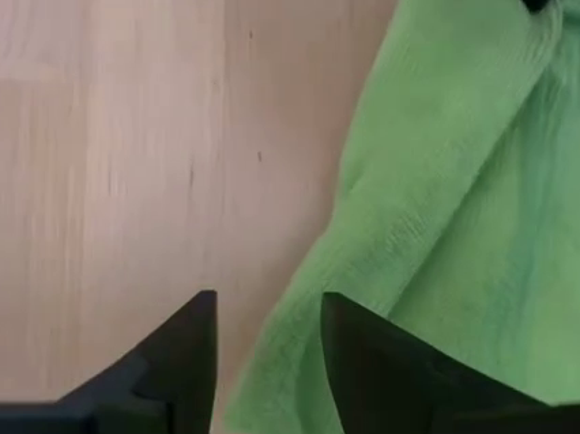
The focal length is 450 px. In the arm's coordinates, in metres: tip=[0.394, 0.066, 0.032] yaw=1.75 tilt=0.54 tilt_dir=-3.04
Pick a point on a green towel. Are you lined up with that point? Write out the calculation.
Green towel: at (494, 241)
Where the gripper would land: (265, 319)
Offset right in the image: about 0.082 m
Offset up in the image: about 0.027 m
Image right, in the arm's axes = (cos(yaw), sin(yaw)) = (cos(1.75), sin(1.75)) = (-0.178, 0.984)
Image up, in the arm's axes = (-sin(yaw), cos(yaw)) = (-0.984, -0.178)
Move = offset right * image right + offset up * image up = 0.082 * (-0.178, 0.984) + 0.027 * (-0.984, -0.178) = (-0.041, 0.076) m
New position = tip + move = (0.394, 0.066) + (-0.041, 0.076) = (0.353, 0.142) m
Distance to move = sqrt((-0.041)^2 + 0.076^2) = 0.086 m
Lined up (within 0.02 m)? 0.086 >= 0.02, so no
